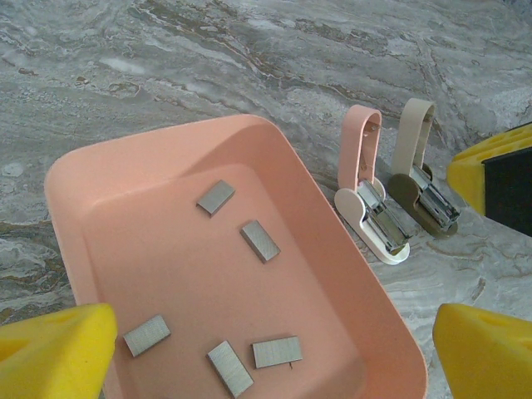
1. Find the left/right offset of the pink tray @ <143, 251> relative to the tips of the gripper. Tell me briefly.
That's 7.5 centimeters left.
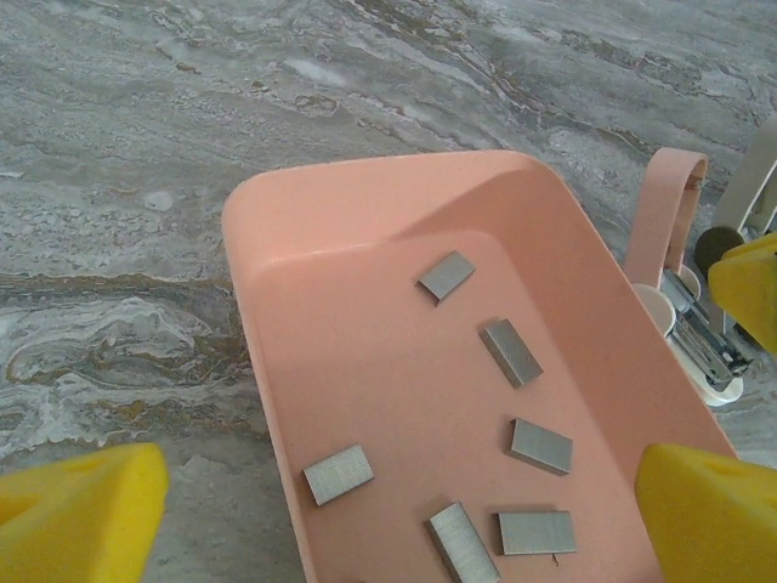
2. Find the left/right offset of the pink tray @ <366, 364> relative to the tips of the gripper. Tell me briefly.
That's 1.3 centimeters left.
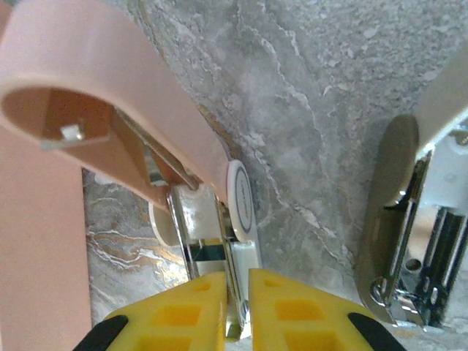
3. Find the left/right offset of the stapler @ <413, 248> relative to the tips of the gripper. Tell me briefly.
That's 5.1 centimeters right.
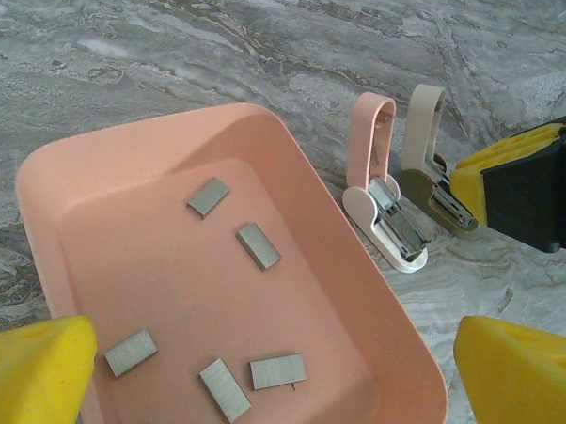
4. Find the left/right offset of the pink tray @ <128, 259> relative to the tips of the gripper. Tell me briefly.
That's 7.4 centimeters left.
